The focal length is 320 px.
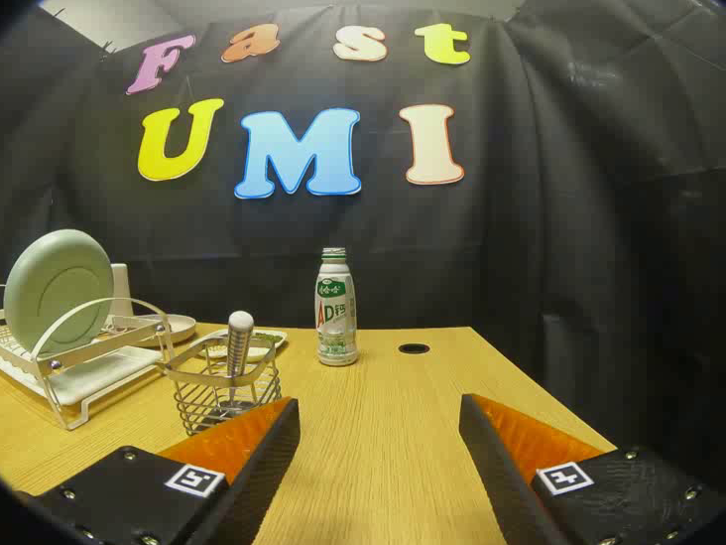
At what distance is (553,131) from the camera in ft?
2.309

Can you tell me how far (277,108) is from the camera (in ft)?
2.736

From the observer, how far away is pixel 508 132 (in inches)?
32.19

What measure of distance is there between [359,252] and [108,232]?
2.741ft

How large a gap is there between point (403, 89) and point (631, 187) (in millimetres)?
714

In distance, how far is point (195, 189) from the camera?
32.66 inches

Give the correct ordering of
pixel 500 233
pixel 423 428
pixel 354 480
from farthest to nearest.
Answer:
pixel 500 233
pixel 423 428
pixel 354 480

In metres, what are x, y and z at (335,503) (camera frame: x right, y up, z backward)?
(-0.019, -0.154, -0.143)

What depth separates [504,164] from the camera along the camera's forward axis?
0.820m

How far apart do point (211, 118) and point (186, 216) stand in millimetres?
368

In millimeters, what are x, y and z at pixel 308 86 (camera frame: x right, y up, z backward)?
(-176, 650, -835)

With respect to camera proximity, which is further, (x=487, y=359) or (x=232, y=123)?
(x=232, y=123)

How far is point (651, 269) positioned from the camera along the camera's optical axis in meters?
0.444

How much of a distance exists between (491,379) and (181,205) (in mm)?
912

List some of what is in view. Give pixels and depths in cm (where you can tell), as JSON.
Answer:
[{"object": "pale green plate", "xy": [58, 289]}, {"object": "bottle", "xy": [335, 309], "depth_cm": 46.4}, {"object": "small flat dish", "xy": [260, 338]}, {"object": "wire basket", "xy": [225, 392]}]

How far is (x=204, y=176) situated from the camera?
2.725 ft

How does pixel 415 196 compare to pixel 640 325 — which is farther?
pixel 415 196

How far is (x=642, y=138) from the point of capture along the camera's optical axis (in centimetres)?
42.1
